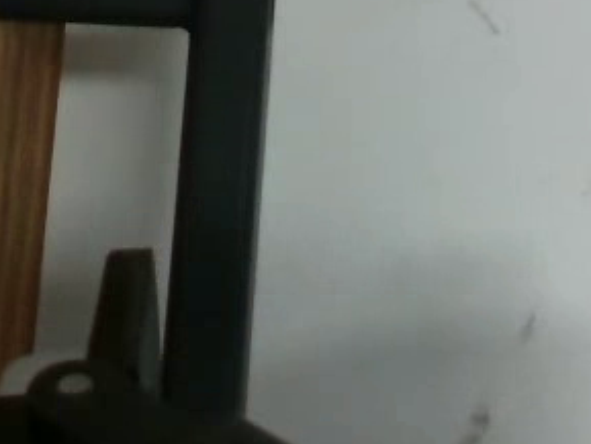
Say how far pixel (x=148, y=21) is from the black drawer handle @ (x=221, y=154). In mm, please. approximately 35 millimeters
So how far away from us is the black drawer handle @ (x=221, y=154) in this picture (mm)? approximately 217 millimeters
Between pixel (x=536, y=314) and pixel (x=344, y=97), how far is it (mm)? approximately 65 millimeters
Please report the distance between the lens and pixel (x=107, y=170). In mm, please. approximately 294 millimeters
